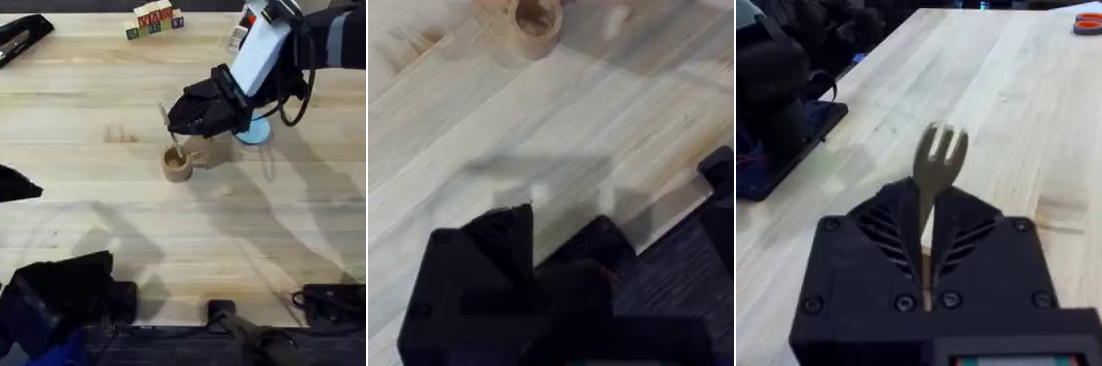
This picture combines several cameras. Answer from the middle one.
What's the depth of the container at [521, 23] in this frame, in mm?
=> 409 mm
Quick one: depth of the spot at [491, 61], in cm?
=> 44.6 cm
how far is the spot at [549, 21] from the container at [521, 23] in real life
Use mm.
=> 30 mm
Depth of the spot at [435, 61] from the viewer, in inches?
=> 17.3 in
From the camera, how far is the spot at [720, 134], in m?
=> 0.476 m
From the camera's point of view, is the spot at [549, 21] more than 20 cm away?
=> yes
